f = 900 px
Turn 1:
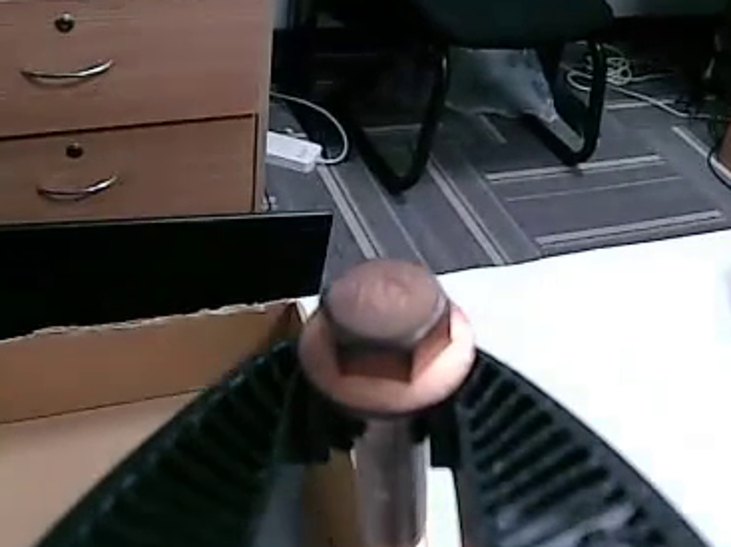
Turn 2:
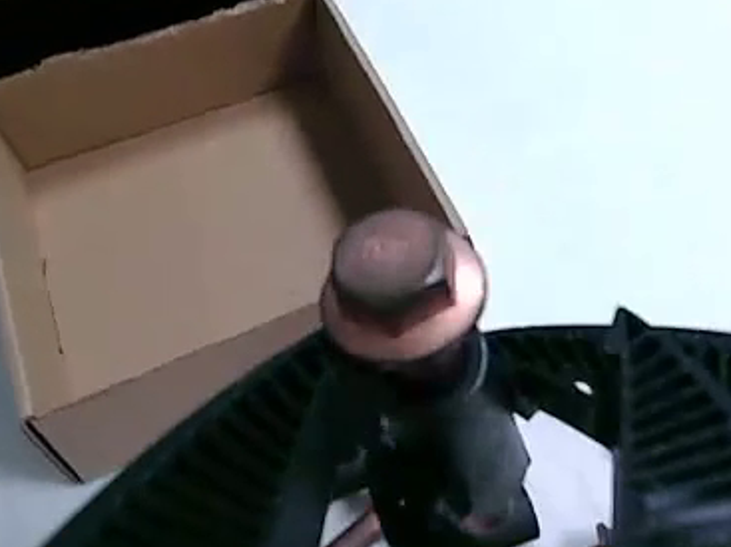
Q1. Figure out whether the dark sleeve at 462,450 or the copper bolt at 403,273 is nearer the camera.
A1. copper bolt

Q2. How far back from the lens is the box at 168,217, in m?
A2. 0.39

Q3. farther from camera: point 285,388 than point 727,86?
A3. No

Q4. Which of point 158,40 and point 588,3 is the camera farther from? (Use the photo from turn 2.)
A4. point 588,3

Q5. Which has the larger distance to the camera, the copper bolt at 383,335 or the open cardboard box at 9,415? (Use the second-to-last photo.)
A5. open cardboard box

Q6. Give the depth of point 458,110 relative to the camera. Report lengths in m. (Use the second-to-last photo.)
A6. 2.23

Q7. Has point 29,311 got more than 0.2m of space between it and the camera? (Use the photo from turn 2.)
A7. Yes

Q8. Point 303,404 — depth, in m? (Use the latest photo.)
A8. 0.11

